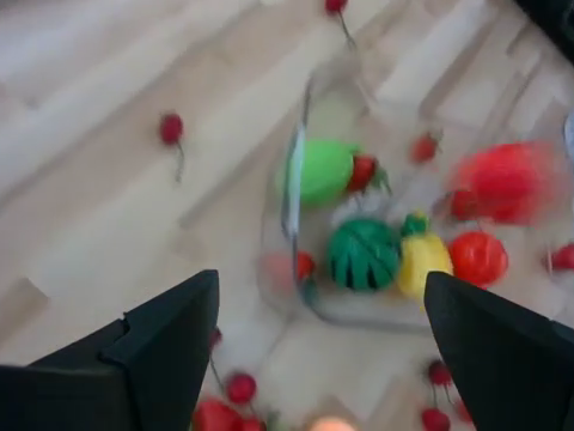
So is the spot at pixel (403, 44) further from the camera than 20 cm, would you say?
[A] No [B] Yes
B
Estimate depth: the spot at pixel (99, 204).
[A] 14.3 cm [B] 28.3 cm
B
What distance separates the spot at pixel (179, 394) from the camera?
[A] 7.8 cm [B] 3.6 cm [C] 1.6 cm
A
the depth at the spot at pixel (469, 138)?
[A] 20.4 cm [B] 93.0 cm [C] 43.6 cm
C
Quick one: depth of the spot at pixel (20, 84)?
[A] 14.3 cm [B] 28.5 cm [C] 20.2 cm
B
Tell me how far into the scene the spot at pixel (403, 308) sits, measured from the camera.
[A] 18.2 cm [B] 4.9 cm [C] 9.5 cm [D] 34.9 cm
D
